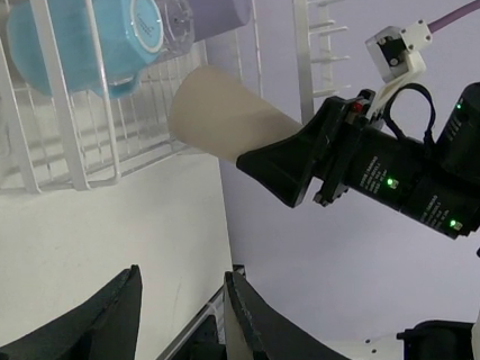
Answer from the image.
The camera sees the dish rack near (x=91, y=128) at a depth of 52.1cm.
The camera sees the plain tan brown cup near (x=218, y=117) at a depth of 43.5cm.
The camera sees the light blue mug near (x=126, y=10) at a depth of 32.6cm.
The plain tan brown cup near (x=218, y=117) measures 10.1cm across.
